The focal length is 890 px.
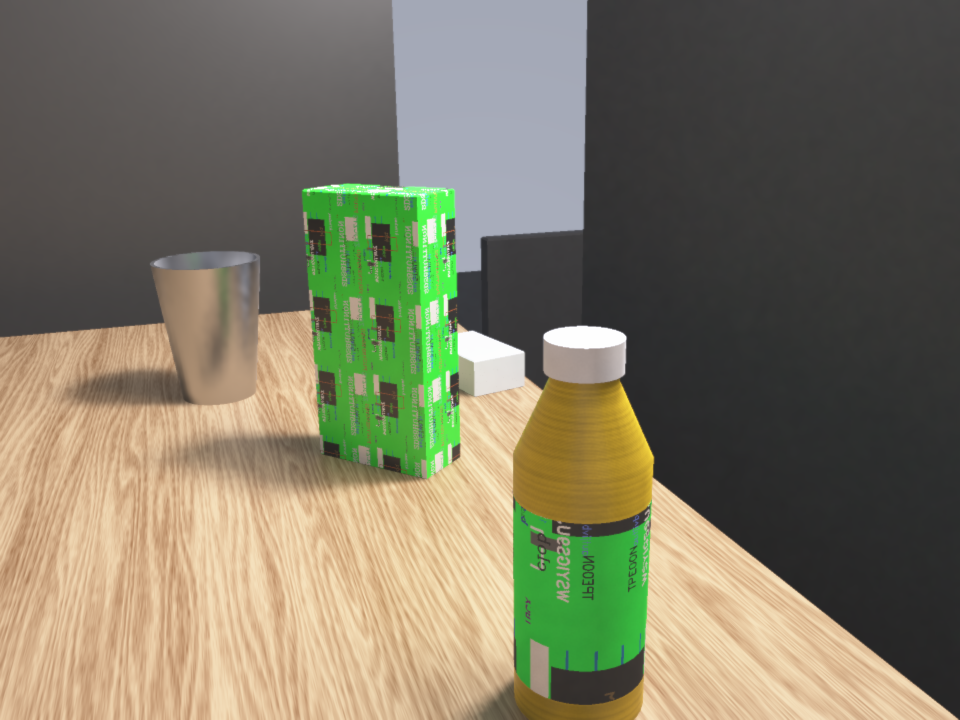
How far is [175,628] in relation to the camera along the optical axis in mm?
420

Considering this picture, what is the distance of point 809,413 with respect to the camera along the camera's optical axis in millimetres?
745

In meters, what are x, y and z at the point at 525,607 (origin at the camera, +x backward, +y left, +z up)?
(-0.342, -0.018, -0.095)

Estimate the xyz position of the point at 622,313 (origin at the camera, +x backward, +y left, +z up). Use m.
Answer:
(-1.052, -0.169, 0.055)

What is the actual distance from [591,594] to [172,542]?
0.908 feet

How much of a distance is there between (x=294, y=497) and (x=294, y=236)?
27.08 inches

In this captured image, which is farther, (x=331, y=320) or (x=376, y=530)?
(x=331, y=320)

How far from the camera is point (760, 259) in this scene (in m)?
0.786

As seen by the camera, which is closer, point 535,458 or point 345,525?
point 535,458

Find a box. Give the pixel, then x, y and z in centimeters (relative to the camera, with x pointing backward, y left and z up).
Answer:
(385, 324), at (-56.1, 6.0, 2.2)

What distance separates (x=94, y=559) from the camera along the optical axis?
0.484 meters

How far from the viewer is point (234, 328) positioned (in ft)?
2.319

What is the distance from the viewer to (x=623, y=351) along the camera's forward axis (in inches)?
12.60

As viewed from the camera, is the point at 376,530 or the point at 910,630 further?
the point at 910,630

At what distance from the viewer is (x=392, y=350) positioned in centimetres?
56.3

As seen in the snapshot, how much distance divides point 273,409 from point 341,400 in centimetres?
13.6

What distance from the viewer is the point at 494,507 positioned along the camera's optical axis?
537 millimetres

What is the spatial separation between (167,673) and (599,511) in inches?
8.23
